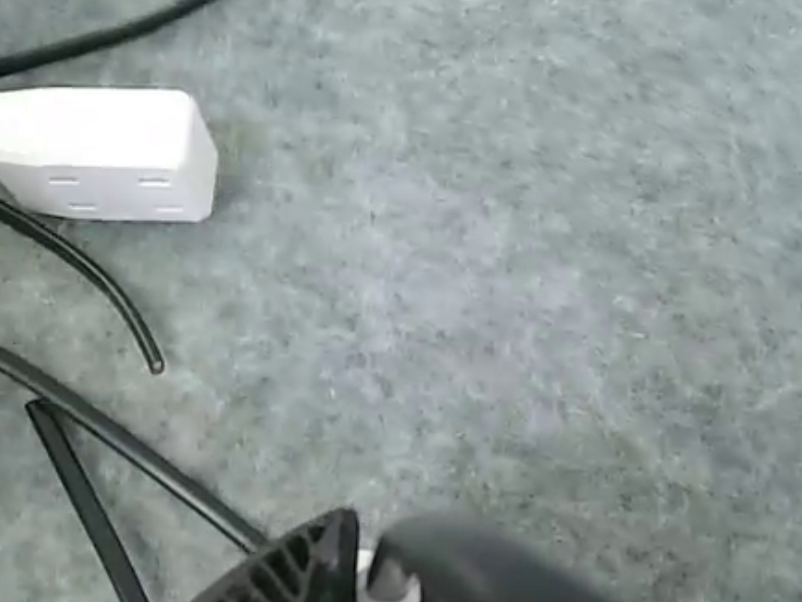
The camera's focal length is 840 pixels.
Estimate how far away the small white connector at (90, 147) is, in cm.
21.5
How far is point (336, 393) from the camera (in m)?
0.211
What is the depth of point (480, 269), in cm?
22.3
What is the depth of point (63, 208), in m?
0.218
